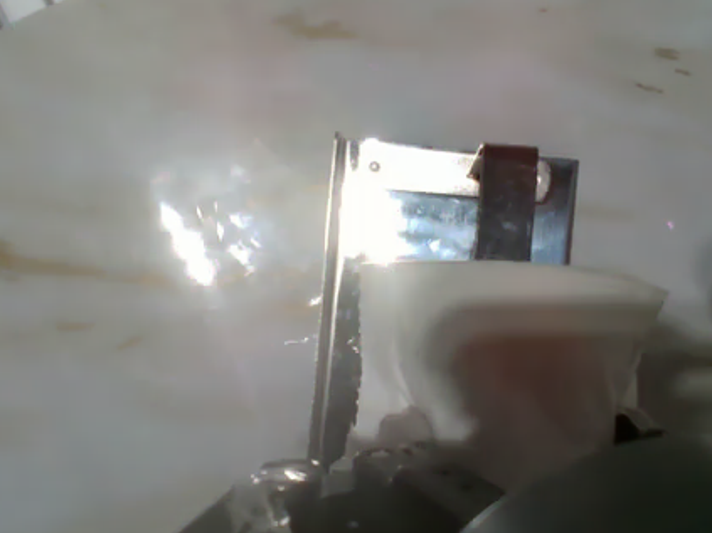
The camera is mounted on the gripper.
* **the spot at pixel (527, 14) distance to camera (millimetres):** 320
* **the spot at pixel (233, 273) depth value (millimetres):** 315
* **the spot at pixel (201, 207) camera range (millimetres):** 315
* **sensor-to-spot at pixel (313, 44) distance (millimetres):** 318
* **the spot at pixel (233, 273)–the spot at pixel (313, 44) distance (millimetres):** 101
